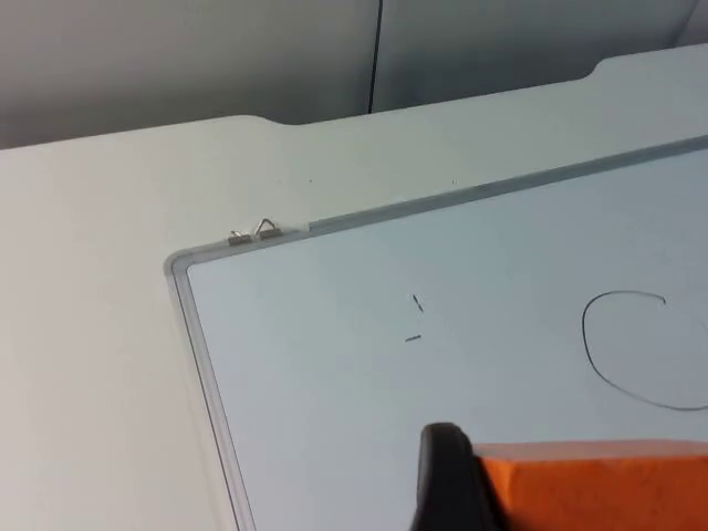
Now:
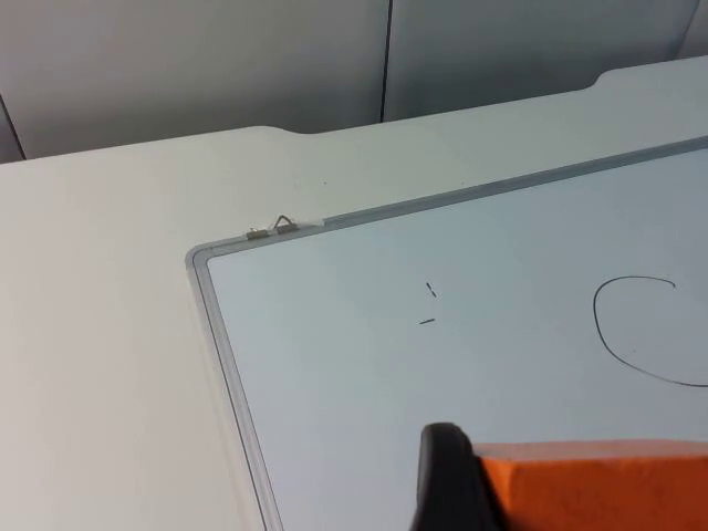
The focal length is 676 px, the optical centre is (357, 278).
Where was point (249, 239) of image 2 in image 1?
[231, 245]
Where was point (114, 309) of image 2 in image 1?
[90, 320]
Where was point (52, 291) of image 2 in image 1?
[25, 300]
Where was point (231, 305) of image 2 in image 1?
[211, 318]
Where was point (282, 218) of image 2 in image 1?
[266, 222]
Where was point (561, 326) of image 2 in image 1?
[548, 344]
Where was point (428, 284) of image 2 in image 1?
[415, 297]
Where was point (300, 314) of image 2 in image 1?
[282, 328]
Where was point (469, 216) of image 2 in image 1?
[458, 221]
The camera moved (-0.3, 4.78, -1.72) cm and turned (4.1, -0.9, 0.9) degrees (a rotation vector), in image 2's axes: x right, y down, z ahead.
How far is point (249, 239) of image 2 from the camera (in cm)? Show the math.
Match in image 1: (231, 245)
Lens distortion: small
Corrected for the turn = (231, 245) rotated by (-4.1, 0.9, -0.9) degrees = (242, 295)
Disparity in y = 295 - 239 = 56 px
Pixels from centre = 295 - 278 = 17 px
Depth = (focal length × move down - pixels from centre × move ahead) / disparity = (676 × 4.78 - 17 × (-1.72)) / 56 = (3231.28 - (-29.24)) / 56 = 3260.52 / 56 = 58.2 cm
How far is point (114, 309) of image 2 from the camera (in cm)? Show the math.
Match in image 1: (90, 320)
Lens distortion: small
Corrected for the turn = (90, 320) rotated by (-4.1, 0.9, -0.9) degrees = (101, 373)
Disparity in y = 373 - 309 = 64 px
Pixels from centre = 373 - 278 = 95 px
Depth = (focal length × move down - pixels from centre × move ahead) / disparity = (676 × 4.78 - 95 × (-1.72)) / 64 = (3231.28 - (-163.4)) / 64 = 3394.68 / 64 = 53.0 cm
